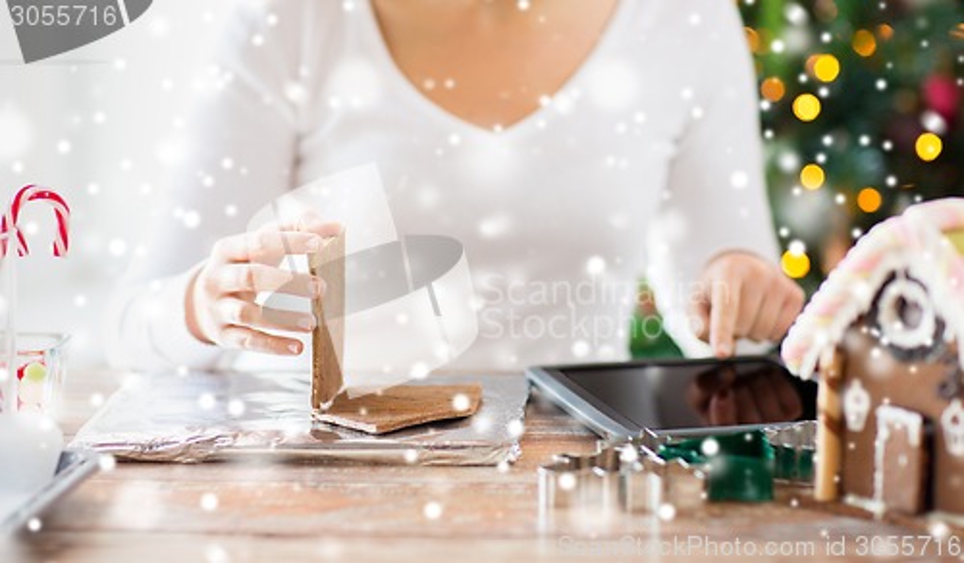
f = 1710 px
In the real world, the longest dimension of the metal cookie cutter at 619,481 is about 3.8 inches.
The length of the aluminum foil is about 11.5 inches.
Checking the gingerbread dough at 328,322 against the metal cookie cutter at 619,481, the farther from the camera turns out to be the gingerbread dough.
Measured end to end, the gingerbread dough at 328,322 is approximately 4.7 inches.
